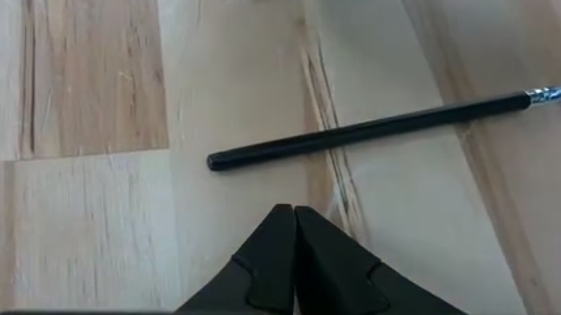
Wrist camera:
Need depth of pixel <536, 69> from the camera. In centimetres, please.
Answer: About 15.5 centimetres.
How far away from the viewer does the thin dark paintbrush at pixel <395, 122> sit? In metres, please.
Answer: About 0.131 metres.
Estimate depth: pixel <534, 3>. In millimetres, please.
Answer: About 171 millimetres.
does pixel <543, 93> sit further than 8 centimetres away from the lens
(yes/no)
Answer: Yes.
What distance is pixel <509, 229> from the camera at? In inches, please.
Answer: About 4.9 inches.
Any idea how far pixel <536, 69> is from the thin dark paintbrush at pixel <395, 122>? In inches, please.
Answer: About 2.5 inches.
